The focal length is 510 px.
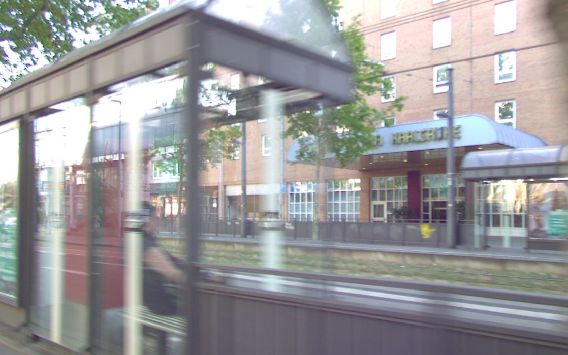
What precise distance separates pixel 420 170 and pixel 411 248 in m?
14.5

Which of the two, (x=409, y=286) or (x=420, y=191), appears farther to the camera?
(x=420, y=191)

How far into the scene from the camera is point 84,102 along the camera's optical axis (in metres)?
4.38

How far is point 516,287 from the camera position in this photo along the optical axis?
400 inches

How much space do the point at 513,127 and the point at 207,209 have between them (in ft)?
92.4

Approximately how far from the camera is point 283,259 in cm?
1702

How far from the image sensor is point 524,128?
27470 millimetres

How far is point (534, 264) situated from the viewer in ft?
40.7

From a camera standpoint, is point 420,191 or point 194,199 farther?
point 420,191

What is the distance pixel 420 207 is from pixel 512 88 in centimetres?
868

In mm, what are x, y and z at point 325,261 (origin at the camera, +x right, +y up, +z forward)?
(1315, -2591, 15859)

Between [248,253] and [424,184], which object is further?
[424,184]

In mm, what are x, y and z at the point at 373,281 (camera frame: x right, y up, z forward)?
(2053, -2306, 11428)

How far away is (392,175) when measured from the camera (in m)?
33.1

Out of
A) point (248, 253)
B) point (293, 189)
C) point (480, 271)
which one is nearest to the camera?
point (480, 271)

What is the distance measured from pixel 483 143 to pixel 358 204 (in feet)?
46.7

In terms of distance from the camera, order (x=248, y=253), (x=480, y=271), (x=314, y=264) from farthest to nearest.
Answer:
1. (x=248, y=253)
2. (x=314, y=264)
3. (x=480, y=271)

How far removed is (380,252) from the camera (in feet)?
51.4

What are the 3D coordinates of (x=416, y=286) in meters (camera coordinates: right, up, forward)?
(2.82, -2.25, 10.54)

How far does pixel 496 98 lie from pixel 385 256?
17253 mm

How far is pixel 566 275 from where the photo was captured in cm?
1182

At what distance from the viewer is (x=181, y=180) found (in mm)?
3295

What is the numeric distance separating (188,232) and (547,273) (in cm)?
1157
